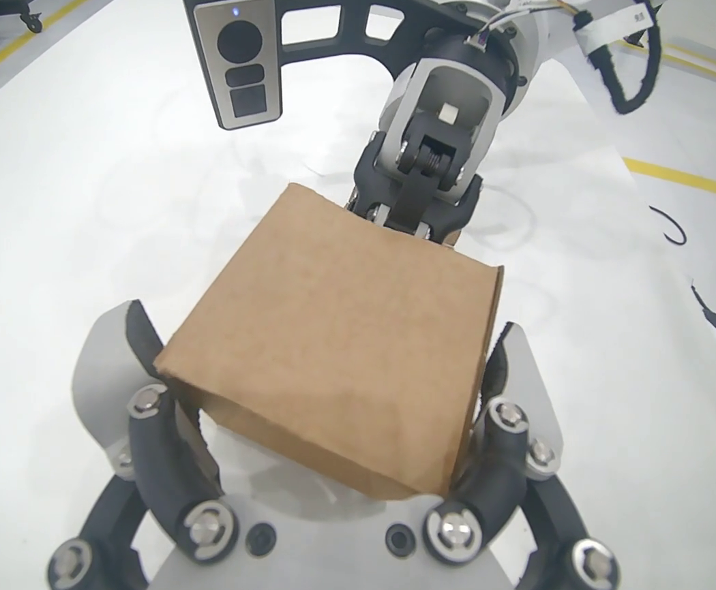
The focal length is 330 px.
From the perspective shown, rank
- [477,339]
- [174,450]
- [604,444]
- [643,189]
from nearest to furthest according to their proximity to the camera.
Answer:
[174,450]
[477,339]
[604,444]
[643,189]

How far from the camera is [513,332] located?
0.12 m

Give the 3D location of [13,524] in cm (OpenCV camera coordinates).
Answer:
(-13.8, 9.2, 10.6)

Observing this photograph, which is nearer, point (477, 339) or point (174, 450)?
point (174, 450)

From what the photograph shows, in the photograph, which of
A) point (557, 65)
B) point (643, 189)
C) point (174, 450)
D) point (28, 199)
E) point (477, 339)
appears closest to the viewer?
point (174, 450)

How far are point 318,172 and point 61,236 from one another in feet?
0.57

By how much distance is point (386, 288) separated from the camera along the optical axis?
0.10m

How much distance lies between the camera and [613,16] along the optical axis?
12.5 centimetres

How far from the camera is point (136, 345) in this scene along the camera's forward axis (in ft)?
0.28

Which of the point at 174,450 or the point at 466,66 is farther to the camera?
the point at 466,66

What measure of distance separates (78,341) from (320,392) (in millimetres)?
150

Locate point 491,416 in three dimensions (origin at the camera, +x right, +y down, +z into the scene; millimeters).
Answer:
(34, 31, 83)

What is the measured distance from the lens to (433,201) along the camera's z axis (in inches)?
4.89

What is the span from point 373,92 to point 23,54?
221.0 cm

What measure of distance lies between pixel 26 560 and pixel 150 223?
176 millimetres

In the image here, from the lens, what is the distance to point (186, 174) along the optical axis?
0.22m

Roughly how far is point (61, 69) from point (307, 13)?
11.15 inches

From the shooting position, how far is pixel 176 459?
6.6cm

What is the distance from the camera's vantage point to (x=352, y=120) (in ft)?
0.95

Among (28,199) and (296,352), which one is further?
(28,199)

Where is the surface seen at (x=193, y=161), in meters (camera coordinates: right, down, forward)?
(-0.120, -0.098, 0.232)

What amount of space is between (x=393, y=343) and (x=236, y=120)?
141 millimetres

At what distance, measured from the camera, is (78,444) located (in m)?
0.13
